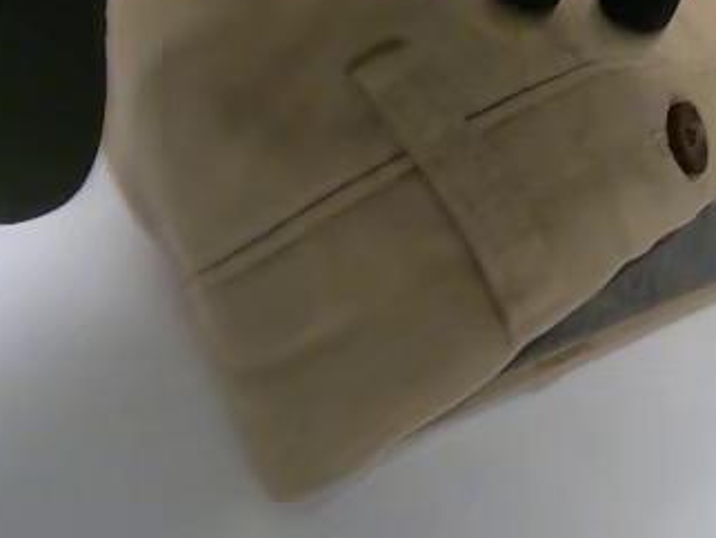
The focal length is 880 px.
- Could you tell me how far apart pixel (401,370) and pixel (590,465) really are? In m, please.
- 0.047m
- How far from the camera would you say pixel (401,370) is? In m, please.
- 0.173m
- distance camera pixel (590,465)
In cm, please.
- 18.6cm
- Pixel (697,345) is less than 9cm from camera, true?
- No
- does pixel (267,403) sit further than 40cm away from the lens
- No
